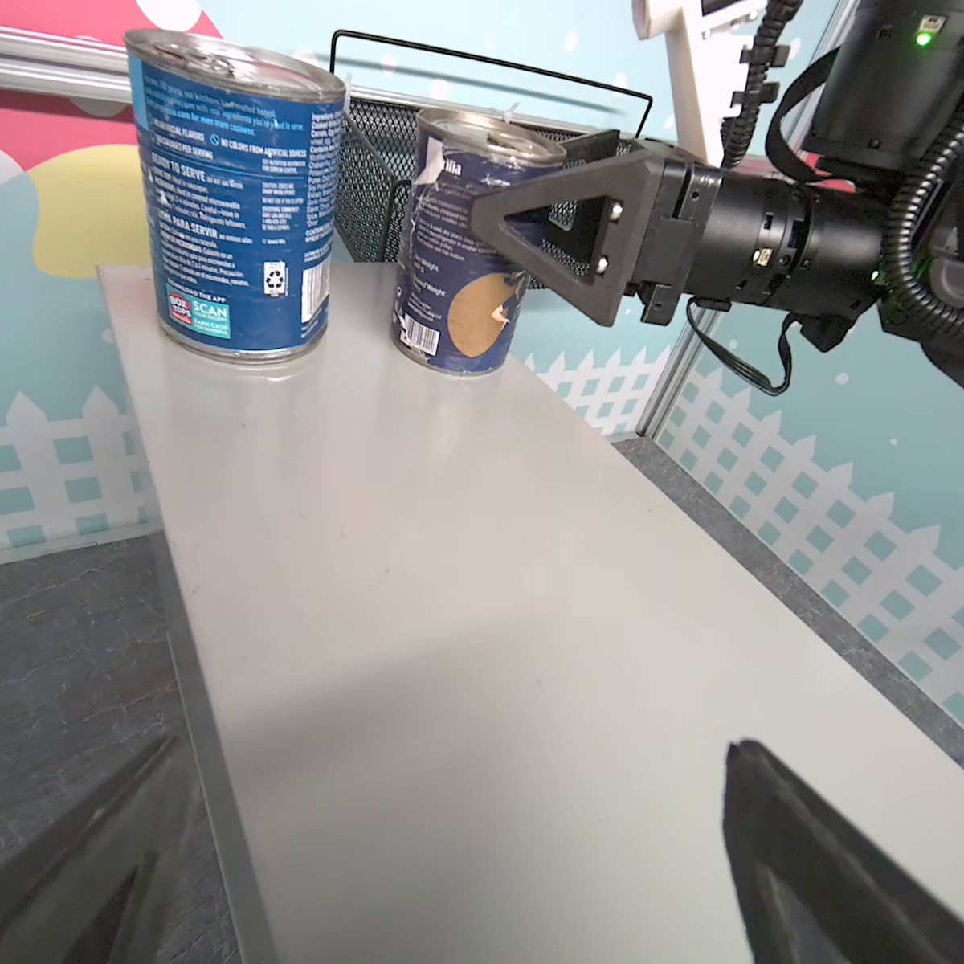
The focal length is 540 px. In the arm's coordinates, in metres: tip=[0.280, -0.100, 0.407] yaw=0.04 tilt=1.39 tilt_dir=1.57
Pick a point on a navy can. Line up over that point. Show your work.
Navy can: at (238, 112)
Going straight down, the gripper lands at: (408, 883)
Error right in the picture ≈ -0.091 m
Error up in the picture ≈ 0.191 m
Picture right, in the arm's axes = (cos(yaw), sin(yaw)) = (cos(0.04), sin(0.04)) = (0.999, 0.040)
Picture up, in the arm's axes = (-sin(yaw), cos(yaw)) = (-0.040, 0.999)
Move = error right * picture right + error up * picture up = -0.091 * (0.999, 0.040) + 0.191 * (-0.040, 0.999) = (-0.099, 0.187) m
New position = tip + move = (0.280, -0.100) + (-0.099, 0.187) = (0.181, 0.087) m
Distance to move = sqrt((-0.099)^2 + 0.187^2) = 0.212 m
Lined up already (within 0.02 m)? 0.212 >= 0.02, so no
